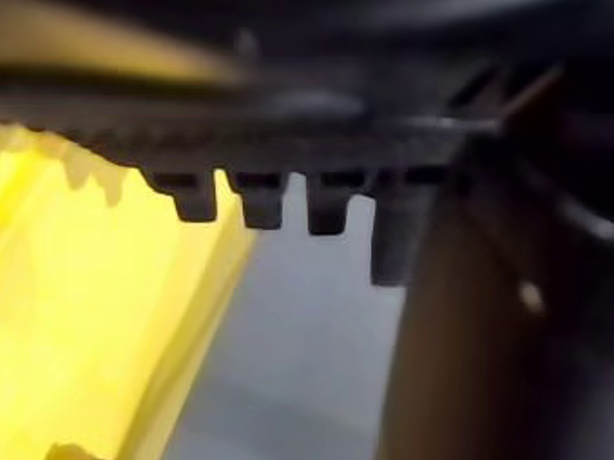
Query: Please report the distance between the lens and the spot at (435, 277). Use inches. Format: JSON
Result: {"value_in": 2.3}
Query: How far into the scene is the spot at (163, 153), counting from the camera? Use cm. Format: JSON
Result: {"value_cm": 7.2}
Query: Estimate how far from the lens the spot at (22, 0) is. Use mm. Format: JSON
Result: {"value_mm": 49}
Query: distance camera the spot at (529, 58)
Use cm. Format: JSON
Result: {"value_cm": 5.1}
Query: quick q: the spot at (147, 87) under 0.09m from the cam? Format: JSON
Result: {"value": true}
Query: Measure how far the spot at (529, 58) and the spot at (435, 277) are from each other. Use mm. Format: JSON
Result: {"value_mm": 22}
